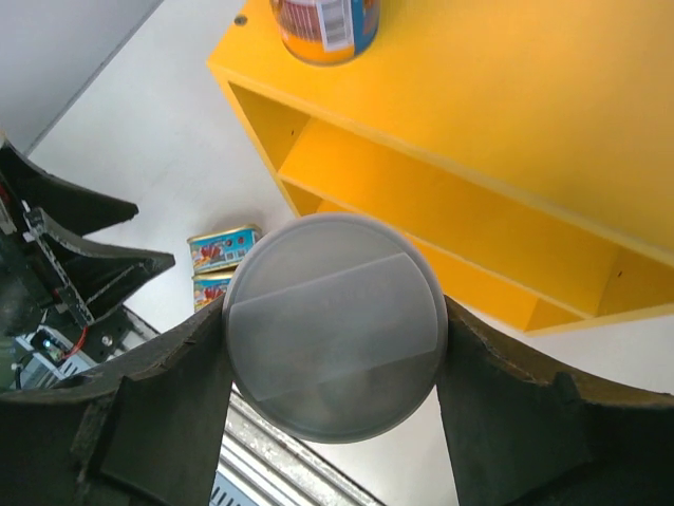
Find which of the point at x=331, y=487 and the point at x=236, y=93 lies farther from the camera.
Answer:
The point at x=331, y=487
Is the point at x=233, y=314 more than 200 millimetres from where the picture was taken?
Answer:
No
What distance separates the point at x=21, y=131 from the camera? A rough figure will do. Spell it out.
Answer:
Seven hundred seventeen millimetres
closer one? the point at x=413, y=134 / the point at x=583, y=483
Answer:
The point at x=583, y=483
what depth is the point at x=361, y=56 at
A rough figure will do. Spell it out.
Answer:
Two hundred fifty-nine millimetres
